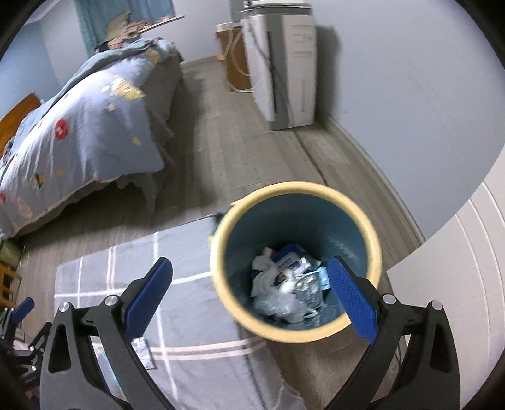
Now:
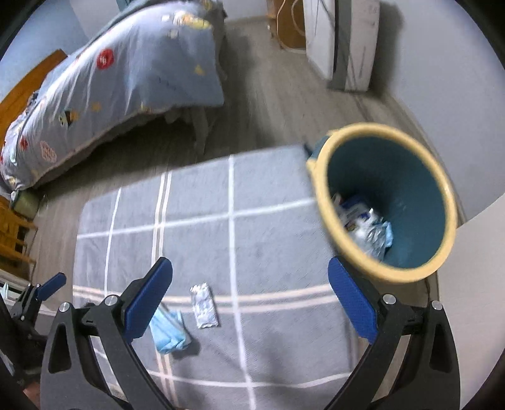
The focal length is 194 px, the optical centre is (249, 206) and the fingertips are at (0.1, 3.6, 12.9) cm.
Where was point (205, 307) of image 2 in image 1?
[144, 354]
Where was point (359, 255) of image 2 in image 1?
[247, 322]
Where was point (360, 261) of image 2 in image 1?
[249, 327]
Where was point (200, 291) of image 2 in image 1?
[139, 343]
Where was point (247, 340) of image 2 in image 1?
[176, 380]
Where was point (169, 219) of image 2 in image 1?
[116, 287]
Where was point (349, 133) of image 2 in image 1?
[253, 200]
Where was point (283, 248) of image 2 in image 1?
[194, 312]
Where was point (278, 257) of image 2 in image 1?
[191, 318]
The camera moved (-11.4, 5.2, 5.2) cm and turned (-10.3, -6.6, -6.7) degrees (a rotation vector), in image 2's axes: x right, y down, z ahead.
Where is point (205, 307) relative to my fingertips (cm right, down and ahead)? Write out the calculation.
Same point in image 1: (144, 354)
Lens distortion: too large to triangulate
Depth by eye ≈ 22.4 cm
Right of the camera ≈ -5.7 cm
Down from the camera ≈ 13.1 cm
From the fingertips = (right, down, depth) − fingertips = (-5.7, 13.1, 22.4) − (0.1, 3.6, 12.9) = (-5.8, 9.5, 9.5) cm
Between the fingers? no
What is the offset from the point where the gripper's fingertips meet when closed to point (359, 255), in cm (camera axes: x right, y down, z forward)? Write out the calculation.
Same point in image 1: (247, 322)
Lens distortion: too large to triangulate
Depth by eye ≈ 18.8 cm
Right of the camera ≈ 12.3 cm
Down from the camera ≈ 5.6 cm
From the fingertips = (right, down, depth) − fingertips = (12.3, 5.6, 18.8) − (0.1, 3.6, 12.9) = (12.2, 2.0, 5.9) cm
Between the fingers? no
